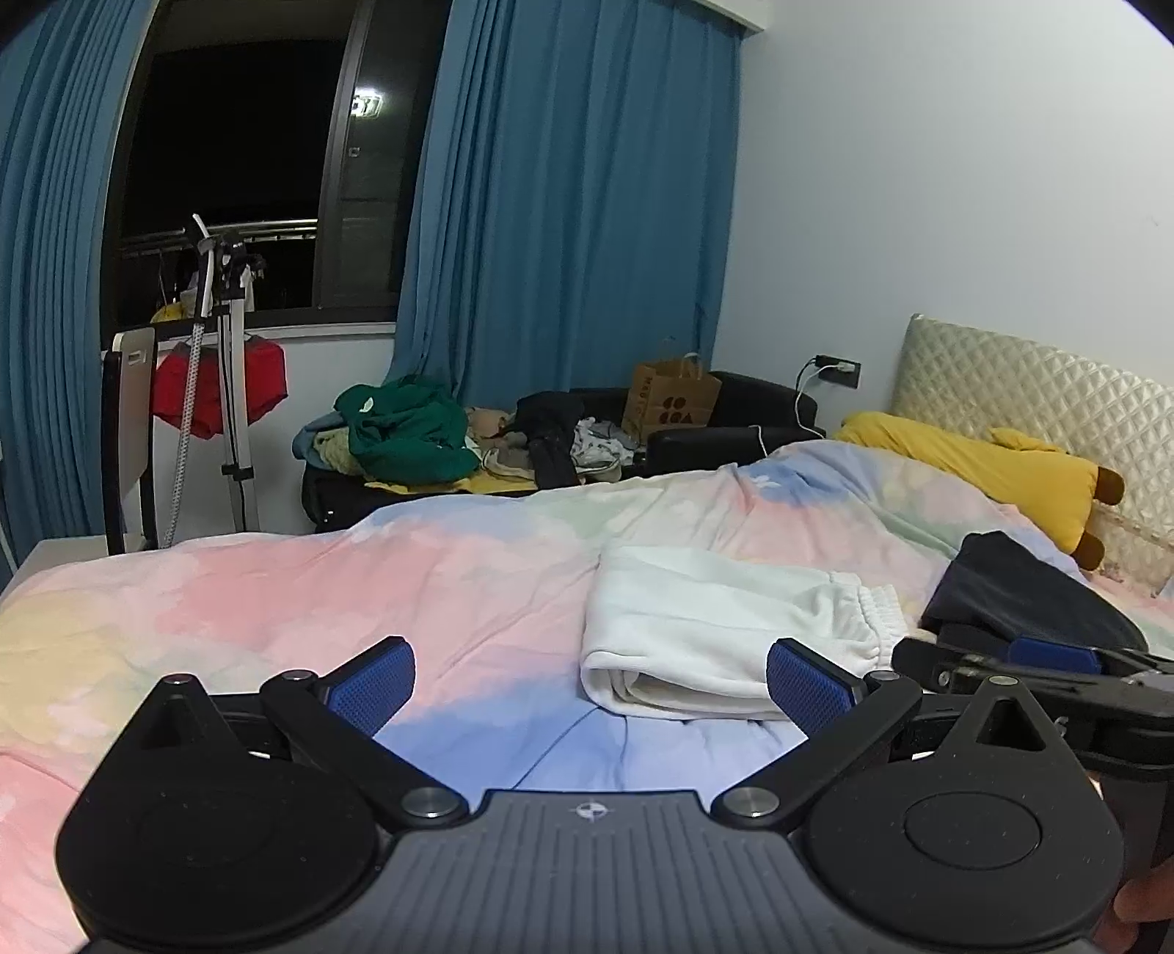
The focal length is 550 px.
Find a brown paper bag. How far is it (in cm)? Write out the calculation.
Position in the image: (674, 392)
Opposite edges: (625, 407), (720, 381)
Span in pixels = √((720 − 625)² + (407 − 381)²) = 98 px
Real span ≈ 39.9 cm
Distance = focal length × real span / span in pixels = 550 × 39.9 / 98 = 223.9 cm
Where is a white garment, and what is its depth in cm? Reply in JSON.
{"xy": [682, 630], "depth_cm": 50.5}
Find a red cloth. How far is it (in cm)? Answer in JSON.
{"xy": [266, 392], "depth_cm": 130.7}
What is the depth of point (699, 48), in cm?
176.9
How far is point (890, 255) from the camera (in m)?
1.552
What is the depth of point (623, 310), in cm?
217.6
